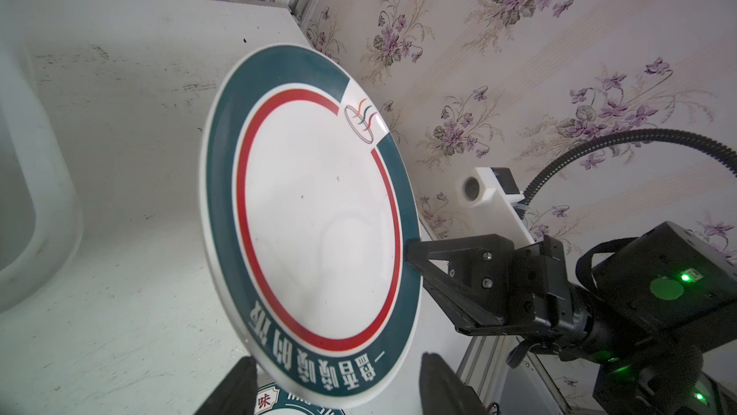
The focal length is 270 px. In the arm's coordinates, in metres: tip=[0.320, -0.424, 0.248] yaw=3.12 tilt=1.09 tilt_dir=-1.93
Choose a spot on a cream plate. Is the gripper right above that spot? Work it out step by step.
Cream plate: at (308, 204)
Going straight down, the gripper lands at: (311, 371)
Error right in the picture ≈ -0.005 m
Error up in the picture ≈ 0.078 m
Picture right, in the arm's axes = (cos(yaw), sin(yaw)) = (cos(3.12), sin(3.12)) = (-1.000, 0.022)
Picture up, in the arm's axes = (-sin(yaw), cos(yaw)) = (-0.022, -1.000)
Move = error right × picture right + error up × picture up = -0.005 × (-1.000, 0.022) + 0.078 × (-0.022, -1.000) = (0.003, -0.078) m
New position = tip + move = (0.320, -0.424) + (0.003, -0.078) = (0.323, -0.502) m
Length of the move = √(0.003² + (-0.078)²) = 0.078 m
Lined up (within 0.02 m)? 0.078 ≥ 0.02, so no
